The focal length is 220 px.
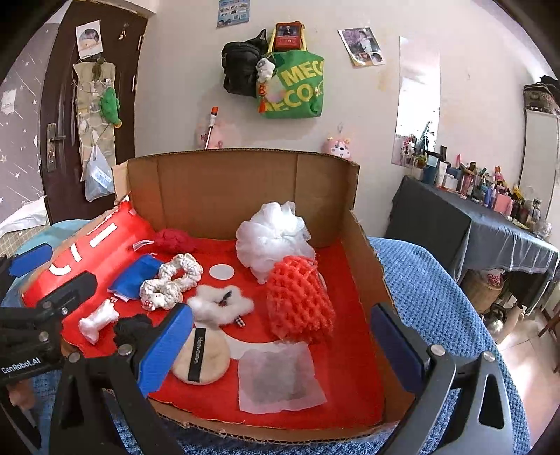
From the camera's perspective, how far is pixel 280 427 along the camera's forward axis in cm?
10.3

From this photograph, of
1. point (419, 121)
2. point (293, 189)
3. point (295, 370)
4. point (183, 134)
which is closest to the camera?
point (295, 370)

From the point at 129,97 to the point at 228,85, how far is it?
0.80m

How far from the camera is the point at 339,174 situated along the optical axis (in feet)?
0.86

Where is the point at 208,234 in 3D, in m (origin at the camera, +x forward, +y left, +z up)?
(0.321, 0.112, 0.014)

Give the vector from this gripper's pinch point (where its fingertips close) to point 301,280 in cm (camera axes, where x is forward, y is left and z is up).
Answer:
(4.1, -1.5, 0.6)

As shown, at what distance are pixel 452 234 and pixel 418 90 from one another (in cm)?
90.2

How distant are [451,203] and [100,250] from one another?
1050mm

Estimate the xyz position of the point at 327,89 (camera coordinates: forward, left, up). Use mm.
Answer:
(924, -254, 831)

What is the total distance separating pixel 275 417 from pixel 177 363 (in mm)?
83

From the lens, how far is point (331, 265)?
268mm

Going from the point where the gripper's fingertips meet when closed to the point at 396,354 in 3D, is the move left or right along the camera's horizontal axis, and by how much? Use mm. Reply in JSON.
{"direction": "right", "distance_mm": 48}

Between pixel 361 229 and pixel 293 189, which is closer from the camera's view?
pixel 361 229

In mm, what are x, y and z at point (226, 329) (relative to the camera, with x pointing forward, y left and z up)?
(182, 49, -80)

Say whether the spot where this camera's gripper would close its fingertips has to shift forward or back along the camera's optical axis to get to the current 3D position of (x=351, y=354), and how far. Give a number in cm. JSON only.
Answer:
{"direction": "forward", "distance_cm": 2.4}

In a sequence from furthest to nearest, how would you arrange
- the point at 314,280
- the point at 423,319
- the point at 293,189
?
the point at 293,189 > the point at 423,319 > the point at 314,280

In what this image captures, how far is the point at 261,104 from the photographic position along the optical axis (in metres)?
0.89

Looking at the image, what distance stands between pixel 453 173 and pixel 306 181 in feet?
3.97

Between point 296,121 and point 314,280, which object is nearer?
point 314,280

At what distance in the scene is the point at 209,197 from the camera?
11.50 inches

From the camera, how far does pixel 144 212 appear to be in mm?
310

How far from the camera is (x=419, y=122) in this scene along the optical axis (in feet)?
3.01

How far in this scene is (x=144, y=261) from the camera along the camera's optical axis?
23.4 centimetres

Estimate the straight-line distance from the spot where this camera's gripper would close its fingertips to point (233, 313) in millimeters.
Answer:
71

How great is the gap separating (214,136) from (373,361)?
4.015 feet

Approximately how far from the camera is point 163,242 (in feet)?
0.87

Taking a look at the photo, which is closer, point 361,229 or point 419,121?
point 361,229
